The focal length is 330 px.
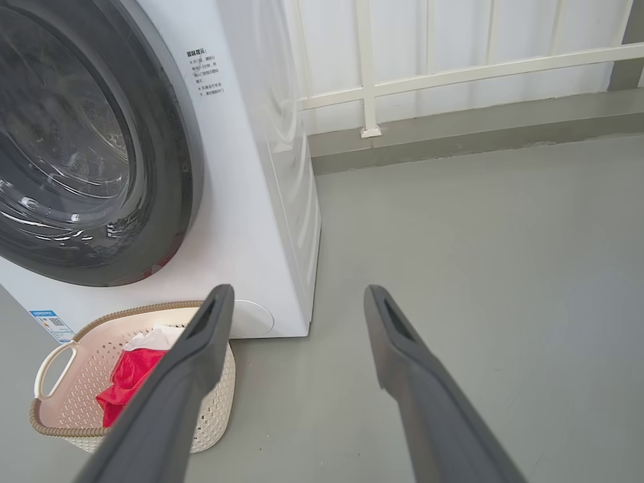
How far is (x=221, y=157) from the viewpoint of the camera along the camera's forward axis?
0.440 meters

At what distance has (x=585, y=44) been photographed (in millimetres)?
1244

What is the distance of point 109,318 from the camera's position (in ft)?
1.971

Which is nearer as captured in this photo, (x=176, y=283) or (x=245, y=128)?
(x=245, y=128)

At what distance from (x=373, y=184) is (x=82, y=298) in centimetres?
95.0

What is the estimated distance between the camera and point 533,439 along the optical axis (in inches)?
19.07

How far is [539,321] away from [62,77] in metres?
0.857

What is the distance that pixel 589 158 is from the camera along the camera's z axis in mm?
1130

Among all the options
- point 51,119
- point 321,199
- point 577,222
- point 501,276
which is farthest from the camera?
point 321,199

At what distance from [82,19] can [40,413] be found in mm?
543

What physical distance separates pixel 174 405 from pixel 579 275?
0.878 metres

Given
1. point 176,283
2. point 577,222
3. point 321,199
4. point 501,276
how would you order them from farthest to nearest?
point 321,199, point 577,222, point 501,276, point 176,283

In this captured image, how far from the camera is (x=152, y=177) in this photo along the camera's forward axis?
1.369 ft

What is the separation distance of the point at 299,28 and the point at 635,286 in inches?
48.46

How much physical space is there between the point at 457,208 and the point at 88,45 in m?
0.926

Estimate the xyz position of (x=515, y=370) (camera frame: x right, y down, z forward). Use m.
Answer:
(0.326, 0.220, 0.576)

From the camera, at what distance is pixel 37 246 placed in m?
0.499

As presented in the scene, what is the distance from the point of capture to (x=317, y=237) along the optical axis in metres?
0.918

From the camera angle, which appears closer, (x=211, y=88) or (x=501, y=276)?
(x=211, y=88)

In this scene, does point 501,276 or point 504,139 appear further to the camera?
point 504,139

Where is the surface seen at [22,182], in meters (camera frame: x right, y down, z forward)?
(-0.513, -0.103, 0.517)

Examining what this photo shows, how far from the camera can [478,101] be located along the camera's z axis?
1.457 m

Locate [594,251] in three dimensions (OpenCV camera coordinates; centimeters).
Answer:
(60.0, 2.5, 78.4)
